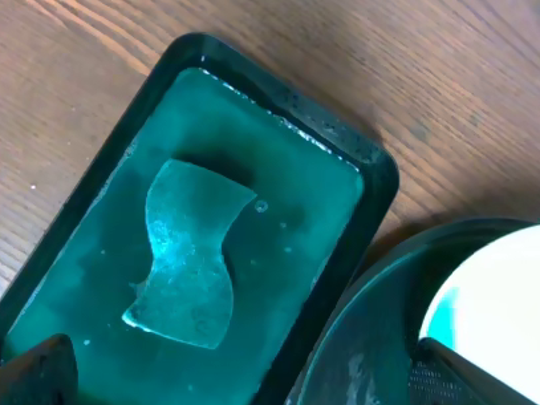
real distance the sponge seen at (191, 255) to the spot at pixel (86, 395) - 12.1 cm
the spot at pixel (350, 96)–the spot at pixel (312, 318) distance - 17.9 cm
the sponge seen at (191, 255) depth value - 28.7 cm
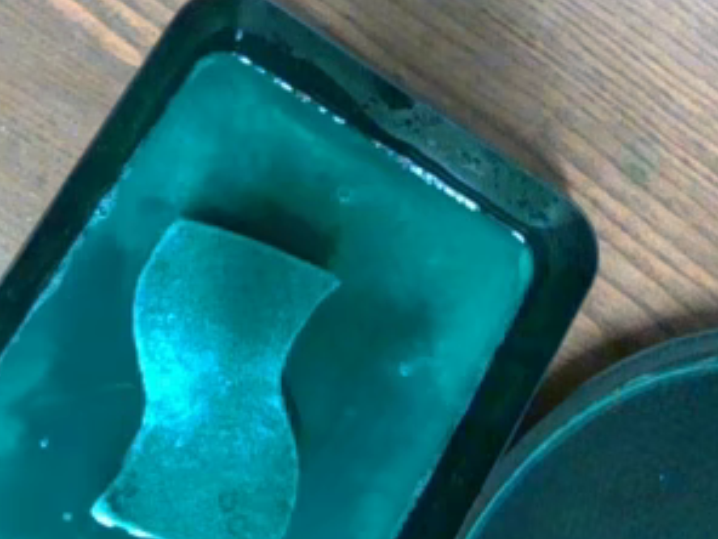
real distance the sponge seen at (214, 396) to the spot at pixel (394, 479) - 8.6 cm
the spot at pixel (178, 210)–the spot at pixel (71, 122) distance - 5.5 cm
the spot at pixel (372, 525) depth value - 31.9 cm
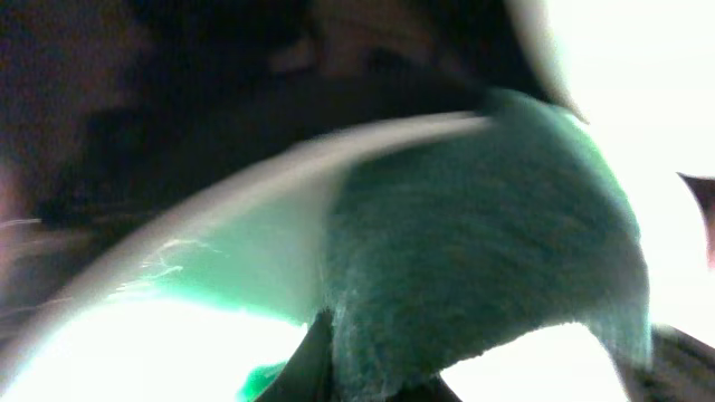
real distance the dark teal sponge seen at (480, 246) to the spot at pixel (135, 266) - 9.7 cm
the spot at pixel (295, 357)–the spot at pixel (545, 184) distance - 8.1 cm
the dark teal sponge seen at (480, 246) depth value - 9.6 cm
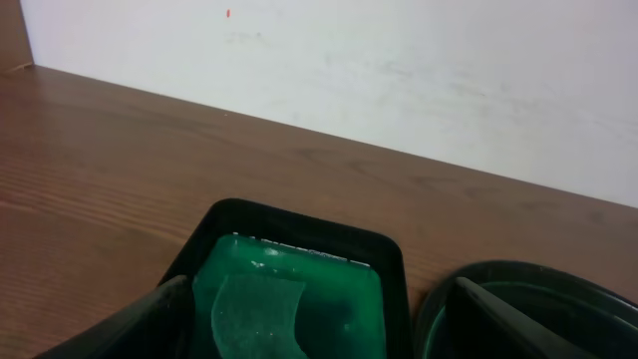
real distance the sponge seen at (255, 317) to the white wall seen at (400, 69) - 46.4 cm
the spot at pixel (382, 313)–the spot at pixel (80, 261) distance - 26.6 cm
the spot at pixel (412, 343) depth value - 24.1 cm
